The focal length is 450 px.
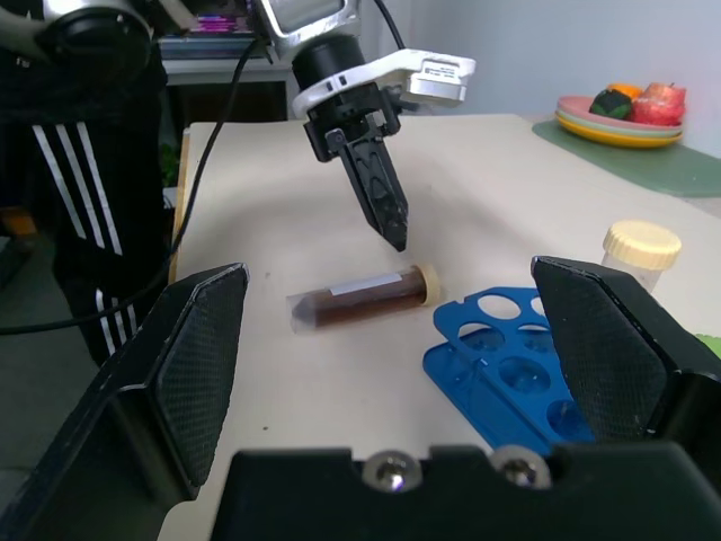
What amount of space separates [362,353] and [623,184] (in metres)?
0.49

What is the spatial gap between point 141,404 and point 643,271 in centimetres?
24.9

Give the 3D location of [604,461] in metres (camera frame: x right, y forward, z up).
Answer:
(0.027, 0.048, -0.021)

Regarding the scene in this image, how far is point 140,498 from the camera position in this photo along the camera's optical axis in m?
0.06

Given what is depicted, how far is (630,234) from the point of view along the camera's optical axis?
24.0 centimetres

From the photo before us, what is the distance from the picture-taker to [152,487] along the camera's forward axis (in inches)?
2.56

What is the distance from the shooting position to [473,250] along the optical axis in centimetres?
43.1

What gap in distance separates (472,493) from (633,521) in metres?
0.01

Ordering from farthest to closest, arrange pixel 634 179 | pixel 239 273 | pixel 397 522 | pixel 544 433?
pixel 634 179 > pixel 544 433 > pixel 239 273 > pixel 397 522

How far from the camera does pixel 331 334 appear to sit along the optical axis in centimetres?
32.8

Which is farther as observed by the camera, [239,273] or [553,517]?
[239,273]

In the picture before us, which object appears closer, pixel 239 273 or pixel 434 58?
pixel 239 273

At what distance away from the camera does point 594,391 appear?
0.08 meters

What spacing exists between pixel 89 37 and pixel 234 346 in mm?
275

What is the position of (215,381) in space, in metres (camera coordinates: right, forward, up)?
(-0.025, 0.080, -0.020)

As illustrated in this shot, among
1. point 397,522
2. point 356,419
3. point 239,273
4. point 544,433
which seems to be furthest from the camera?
point 356,419

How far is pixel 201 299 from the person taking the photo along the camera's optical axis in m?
0.08

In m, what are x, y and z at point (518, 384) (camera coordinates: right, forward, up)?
(0.089, 0.243, -0.063)

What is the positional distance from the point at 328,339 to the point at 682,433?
271mm

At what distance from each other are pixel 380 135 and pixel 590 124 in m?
0.56

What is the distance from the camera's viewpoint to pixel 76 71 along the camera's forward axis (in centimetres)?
28.9

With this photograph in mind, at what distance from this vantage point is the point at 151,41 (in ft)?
1.01

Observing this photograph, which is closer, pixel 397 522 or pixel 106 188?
pixel 397 522
